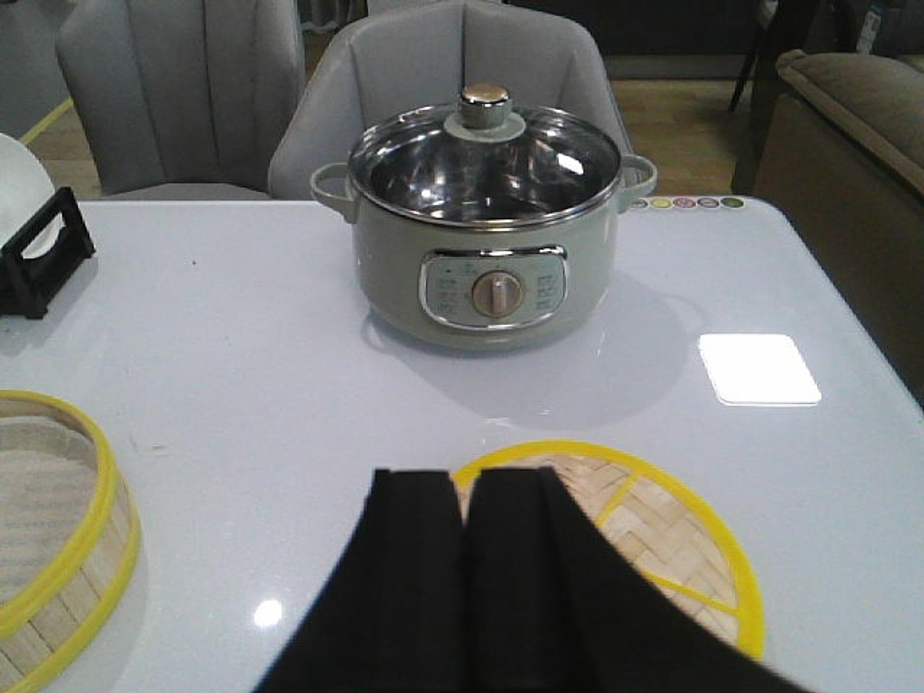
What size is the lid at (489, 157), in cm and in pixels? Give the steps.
Actual size ≈ 23.2 cm
Edge pixels: (351, 157), (618, 157)
Apparent size = 618 − 351 = 267 px
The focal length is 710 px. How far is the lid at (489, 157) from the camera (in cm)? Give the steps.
Depth = focal length × actual size ÷ apparent size = 710 × 23.2 ÷ 267 = 61.7 cm
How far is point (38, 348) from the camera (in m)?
0.646
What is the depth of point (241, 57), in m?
1.315
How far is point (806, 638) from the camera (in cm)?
43.3
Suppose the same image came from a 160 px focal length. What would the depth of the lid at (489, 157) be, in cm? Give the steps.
Depth = focal length × actual size ÷ apparent size = 160 × 23.2 ÷ 267 = 13.9 cm
